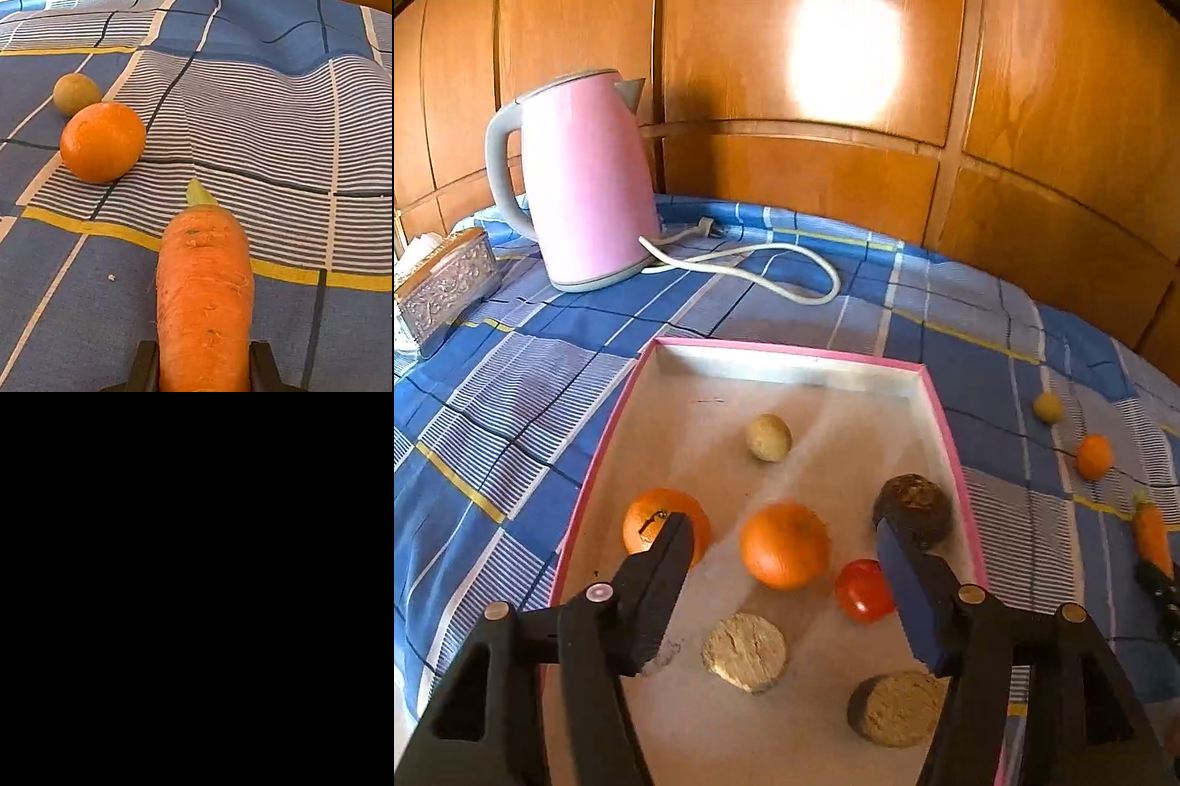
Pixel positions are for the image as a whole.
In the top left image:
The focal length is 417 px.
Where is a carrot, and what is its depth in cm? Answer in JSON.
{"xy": [207, 346], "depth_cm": 10.5}
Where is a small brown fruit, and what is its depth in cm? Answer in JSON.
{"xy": [76, 92], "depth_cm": 20.9}
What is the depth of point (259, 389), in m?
0.094
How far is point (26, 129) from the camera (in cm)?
21.5
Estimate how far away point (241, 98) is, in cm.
22.5
